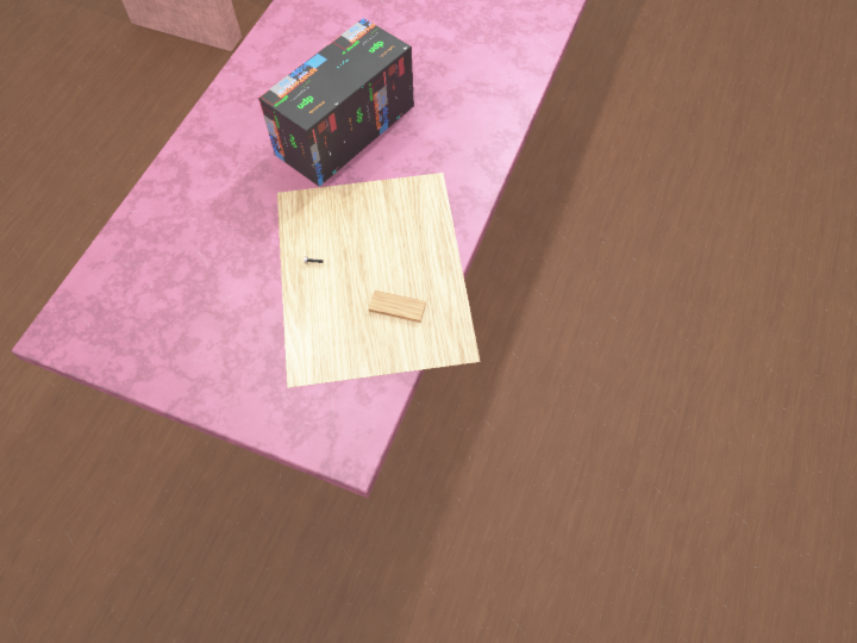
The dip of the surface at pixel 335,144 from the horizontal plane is 90°.
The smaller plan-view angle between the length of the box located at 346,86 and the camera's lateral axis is 49°.
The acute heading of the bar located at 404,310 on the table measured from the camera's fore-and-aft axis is 74°.
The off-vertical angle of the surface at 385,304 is 90°.
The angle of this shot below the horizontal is 61°.
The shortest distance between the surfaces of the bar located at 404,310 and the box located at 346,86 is 23.1 cm.
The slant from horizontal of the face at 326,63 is 0°.
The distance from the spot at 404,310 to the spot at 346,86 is 37.1 cm.
